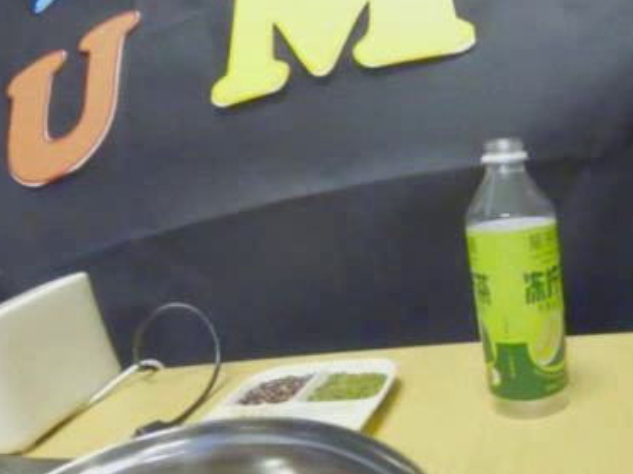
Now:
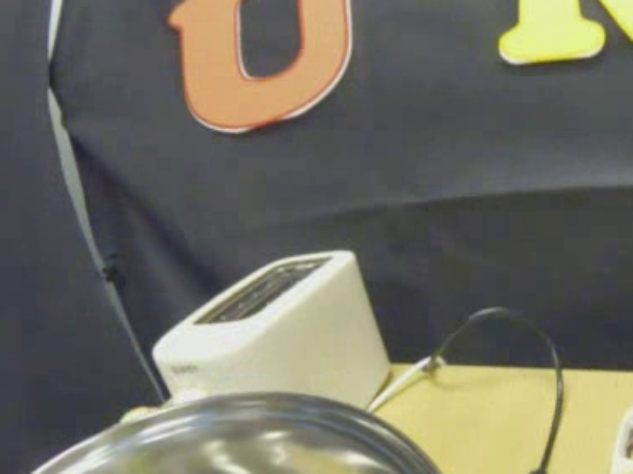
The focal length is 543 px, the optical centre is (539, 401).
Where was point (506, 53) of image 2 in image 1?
[216, 99]
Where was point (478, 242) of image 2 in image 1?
[194, 262]
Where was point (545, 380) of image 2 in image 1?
[215, 365]
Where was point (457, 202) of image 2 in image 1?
[178, 228]
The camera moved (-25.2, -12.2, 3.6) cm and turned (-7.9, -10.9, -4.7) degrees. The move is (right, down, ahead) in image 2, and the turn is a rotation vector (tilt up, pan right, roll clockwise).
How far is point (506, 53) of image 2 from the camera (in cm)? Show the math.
Match in image 1: (216, 99)
Lens distortion: too large to triangulate
Depth ≈ 47.9 cm
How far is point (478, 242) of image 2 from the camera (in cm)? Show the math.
Match in image 1: (194, 262)
Lens distortion: too large to triangulate
Depth ≈ 60.5 cm
